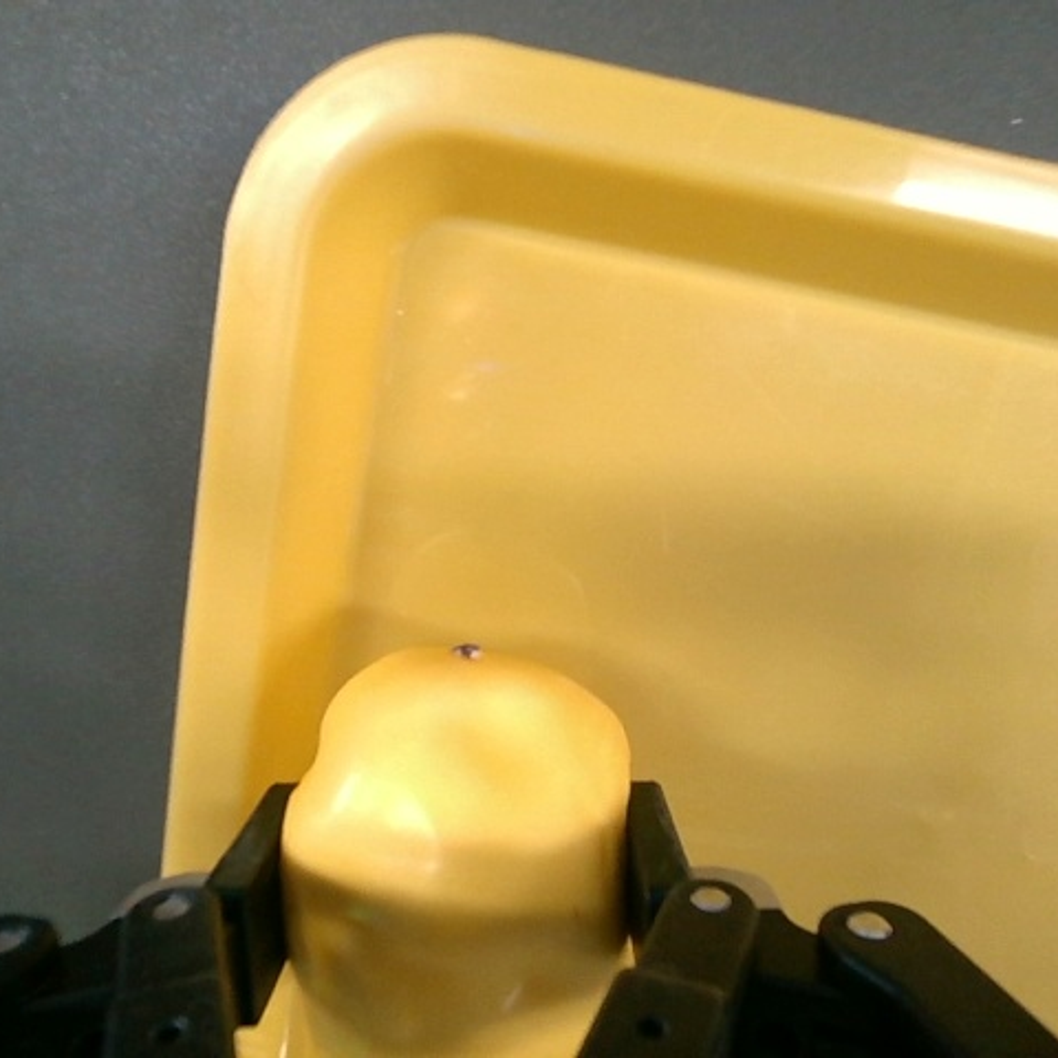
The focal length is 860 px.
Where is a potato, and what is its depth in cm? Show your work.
Pixel: (452, 823)
Edge pixels: (283, 853), (622, 853)
Size in pixels = 622 - 283 = 339 px
Actual size ≈ 5.2 cm
Distance = focal length · actual size / size in pixels = 860 · 5.2 / 339 = 13.2 cm
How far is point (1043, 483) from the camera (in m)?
0.179
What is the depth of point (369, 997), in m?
0.127
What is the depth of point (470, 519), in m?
0.176
